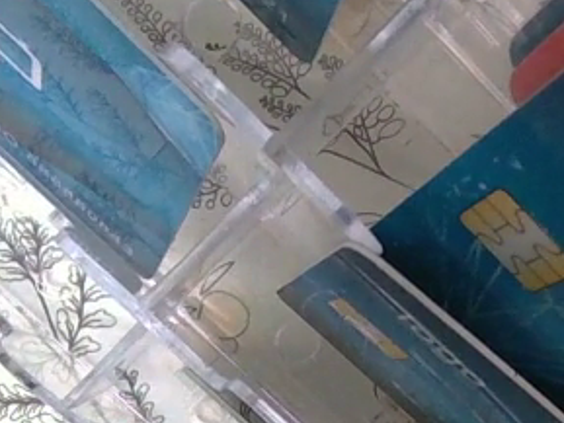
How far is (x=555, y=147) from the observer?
6.0cm

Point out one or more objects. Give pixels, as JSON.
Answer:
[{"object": "clear plastic tray", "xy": [274, 305]}]

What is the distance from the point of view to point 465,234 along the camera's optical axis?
0.246ft

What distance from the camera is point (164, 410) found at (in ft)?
0.476

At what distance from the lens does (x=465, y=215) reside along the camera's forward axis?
73 millimetres

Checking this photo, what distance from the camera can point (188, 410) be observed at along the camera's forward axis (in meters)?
0.145

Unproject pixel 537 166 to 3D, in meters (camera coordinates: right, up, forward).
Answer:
(0.021, 0.004, 0.062)

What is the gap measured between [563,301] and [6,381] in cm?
11.1

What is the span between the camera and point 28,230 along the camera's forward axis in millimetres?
146

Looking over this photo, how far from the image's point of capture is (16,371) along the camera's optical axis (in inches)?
5.78

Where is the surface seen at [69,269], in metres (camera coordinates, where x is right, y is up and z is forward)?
(-0.038, -0.011, 0.146)

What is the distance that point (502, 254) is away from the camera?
0.238 feet
